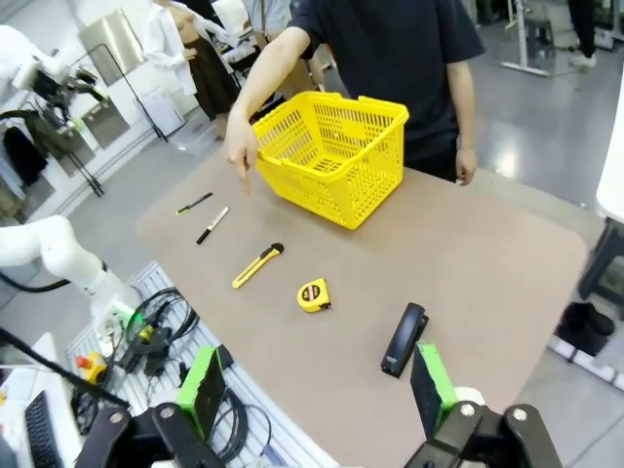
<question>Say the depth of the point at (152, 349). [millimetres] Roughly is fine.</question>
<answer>890 millimeters.</answer>
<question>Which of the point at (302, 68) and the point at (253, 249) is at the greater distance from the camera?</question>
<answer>It would be the point at (302, 68).</answer>
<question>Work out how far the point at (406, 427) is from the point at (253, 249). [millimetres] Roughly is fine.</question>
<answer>That's roughly 532 millimeters.</answer>
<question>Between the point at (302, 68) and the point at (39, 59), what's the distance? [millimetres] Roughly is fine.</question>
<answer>About 1969 millimeters apart.</answer>
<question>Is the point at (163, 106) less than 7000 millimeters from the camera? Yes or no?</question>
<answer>yes</answer>
